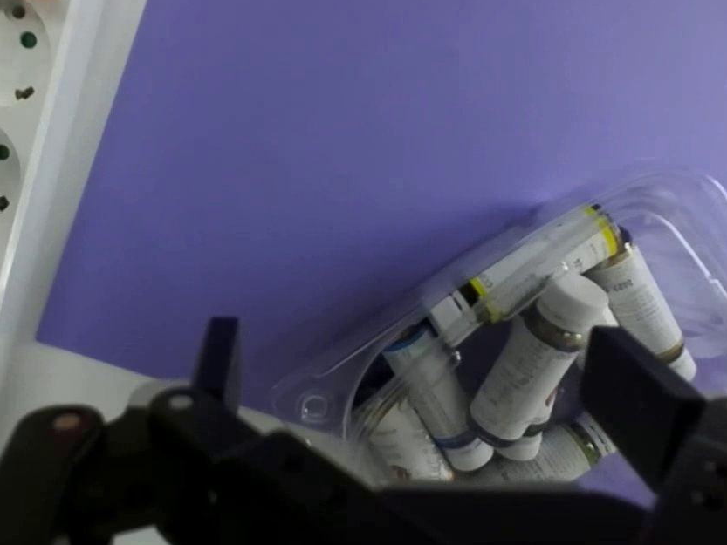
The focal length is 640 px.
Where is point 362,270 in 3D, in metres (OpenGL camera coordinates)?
(-0.001, 0.001, -0.290)

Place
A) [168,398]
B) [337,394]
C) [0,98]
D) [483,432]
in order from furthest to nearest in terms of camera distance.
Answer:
[337,394] → [483,432] → [0,98] → [168,398]

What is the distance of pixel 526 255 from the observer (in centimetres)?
25.8

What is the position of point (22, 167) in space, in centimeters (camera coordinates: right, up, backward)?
(-12.0, 3.7, -21.3)

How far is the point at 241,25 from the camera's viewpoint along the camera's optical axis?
255 mm

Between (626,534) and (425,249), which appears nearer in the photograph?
(626,534)

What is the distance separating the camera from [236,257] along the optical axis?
276mm

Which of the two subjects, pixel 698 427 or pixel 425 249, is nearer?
pixel 698 427

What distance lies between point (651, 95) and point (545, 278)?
0.362 ft

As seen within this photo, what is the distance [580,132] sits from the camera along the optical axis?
11.75 inches

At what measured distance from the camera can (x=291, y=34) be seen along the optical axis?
0.260 metres

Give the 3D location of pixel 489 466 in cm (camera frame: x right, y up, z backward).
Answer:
(5.7, -9.0, -30.6)

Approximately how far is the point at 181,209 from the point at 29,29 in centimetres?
8.8

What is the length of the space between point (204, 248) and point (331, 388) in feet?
0.290

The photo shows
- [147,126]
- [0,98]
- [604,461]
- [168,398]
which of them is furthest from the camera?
[604,461]

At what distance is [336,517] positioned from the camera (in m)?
0.082

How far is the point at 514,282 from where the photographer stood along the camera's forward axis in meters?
0.256

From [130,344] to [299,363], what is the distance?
7.7 centimetres

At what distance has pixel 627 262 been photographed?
29.1cm

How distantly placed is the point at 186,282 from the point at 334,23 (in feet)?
0.411

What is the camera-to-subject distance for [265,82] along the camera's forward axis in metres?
0.262

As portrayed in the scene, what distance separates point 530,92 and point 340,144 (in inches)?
3.40

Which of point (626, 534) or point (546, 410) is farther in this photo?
point (546, 410)
